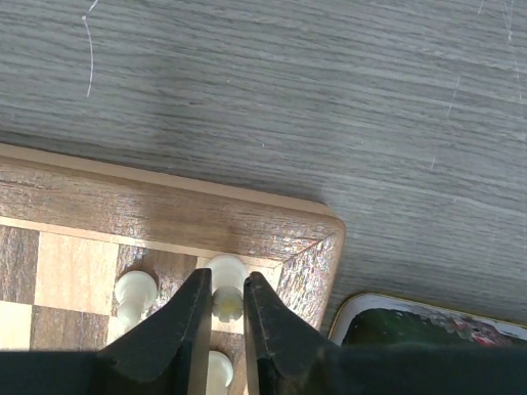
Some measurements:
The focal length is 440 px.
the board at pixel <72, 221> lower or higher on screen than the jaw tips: Higher.
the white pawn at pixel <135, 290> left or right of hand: Left.
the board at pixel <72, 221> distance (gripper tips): 61 mm.
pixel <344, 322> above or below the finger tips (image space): Below.
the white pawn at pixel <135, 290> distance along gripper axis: 7 mm.
